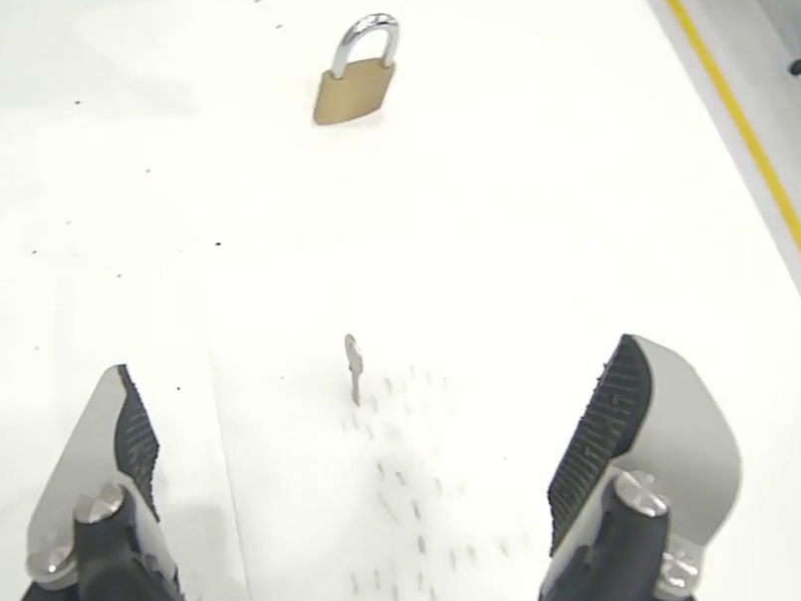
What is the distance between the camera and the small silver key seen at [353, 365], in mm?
225 mm.
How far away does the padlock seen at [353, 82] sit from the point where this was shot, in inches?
10.0 in.
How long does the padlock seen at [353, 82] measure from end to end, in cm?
6.1 cm.
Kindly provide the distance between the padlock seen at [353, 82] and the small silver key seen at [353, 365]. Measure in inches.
6.0 in.
